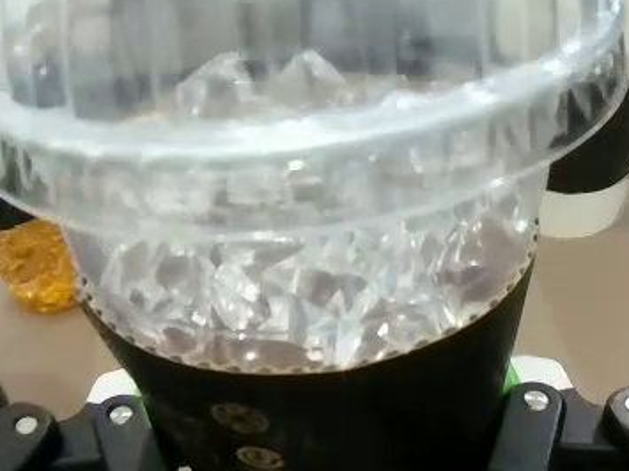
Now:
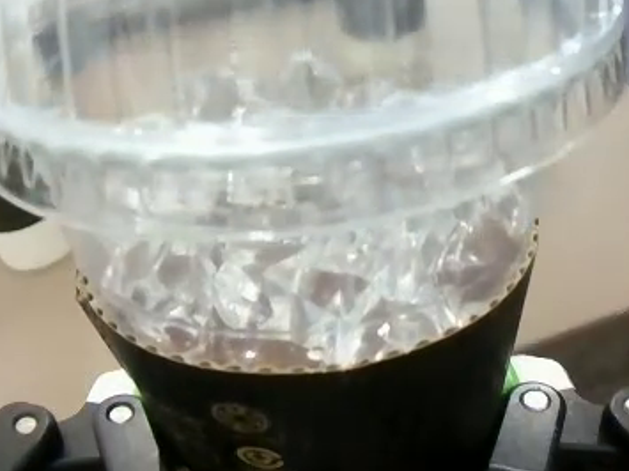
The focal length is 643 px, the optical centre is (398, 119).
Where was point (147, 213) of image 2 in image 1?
moved
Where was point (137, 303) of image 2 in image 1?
moved
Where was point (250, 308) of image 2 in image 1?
moved
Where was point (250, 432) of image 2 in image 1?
on the gripper
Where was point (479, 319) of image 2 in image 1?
on the gripper
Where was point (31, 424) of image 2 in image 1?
on the gripper
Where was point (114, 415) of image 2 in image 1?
on the gripper
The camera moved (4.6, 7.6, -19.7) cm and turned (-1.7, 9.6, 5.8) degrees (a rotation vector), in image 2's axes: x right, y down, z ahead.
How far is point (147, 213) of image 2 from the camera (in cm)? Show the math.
Same point in image 1: it moved, so can't triangulate
Depth ≈ 6.8 cm
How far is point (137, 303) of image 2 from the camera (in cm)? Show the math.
Same point in image 1: it moved, so can't triangulate
Depth ≈ 8.0 cm
